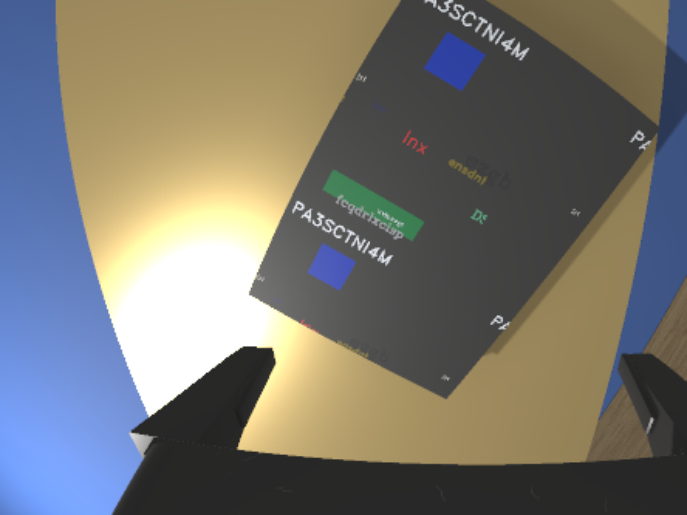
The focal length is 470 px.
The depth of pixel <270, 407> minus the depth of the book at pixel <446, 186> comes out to 4.9 inches.
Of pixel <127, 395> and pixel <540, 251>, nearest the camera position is pixel <540, 251>.
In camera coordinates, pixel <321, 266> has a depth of 10.1 inches.
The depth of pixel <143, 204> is 11.8 inches.
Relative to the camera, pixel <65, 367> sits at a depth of 15.6 inches.
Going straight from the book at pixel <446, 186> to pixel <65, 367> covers 15.4 inches.
